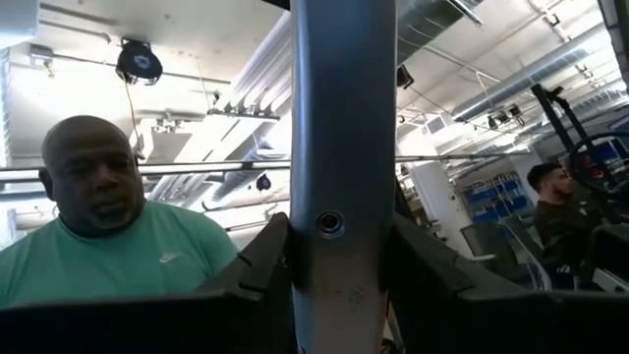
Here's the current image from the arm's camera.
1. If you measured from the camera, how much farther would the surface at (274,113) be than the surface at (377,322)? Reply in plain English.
Behind the surface at (377,322), at a greater camera distance, sits the surface at (274,113), by 316 centimetres.
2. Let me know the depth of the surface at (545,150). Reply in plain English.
Relative to the camera, the surface at (545,150) sits at a depth of 550 centimetres.
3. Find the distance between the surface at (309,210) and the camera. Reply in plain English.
The surface at (309,210) sits 9 centimetres from the camera.
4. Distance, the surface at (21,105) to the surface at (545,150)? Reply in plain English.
Between the surface at (21,105) and the surface at (545,150), the distance is 713 centimetres.
